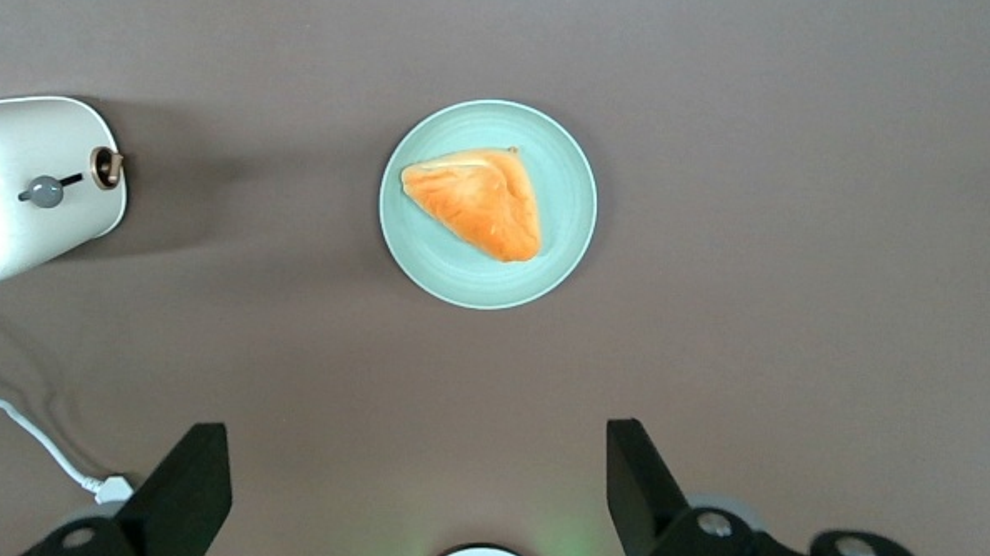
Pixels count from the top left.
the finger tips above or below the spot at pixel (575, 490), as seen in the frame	above
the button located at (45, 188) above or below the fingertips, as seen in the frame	above
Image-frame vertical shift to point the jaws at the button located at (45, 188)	up
